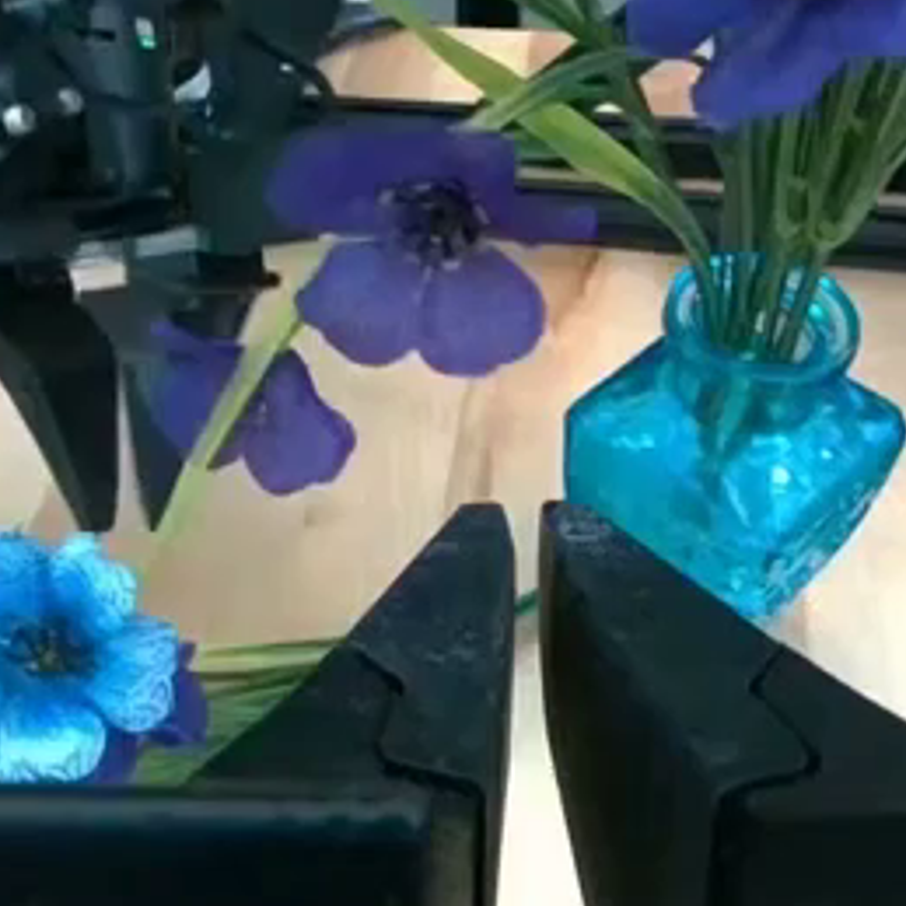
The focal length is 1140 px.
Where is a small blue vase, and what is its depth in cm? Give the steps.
Position in the image: (736, 453)
Edges: (645, 353), (870, 501)
Apparent size = √((870 - 645)² + (501 - 353)²) = 269 px
True size ≈ 6.8 cm
Depth = focal length × true size / apparent size = 1140 × 6.8 / 269 = 28.8 cm
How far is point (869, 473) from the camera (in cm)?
28.3
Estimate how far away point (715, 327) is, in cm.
26.9
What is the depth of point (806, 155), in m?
0.219
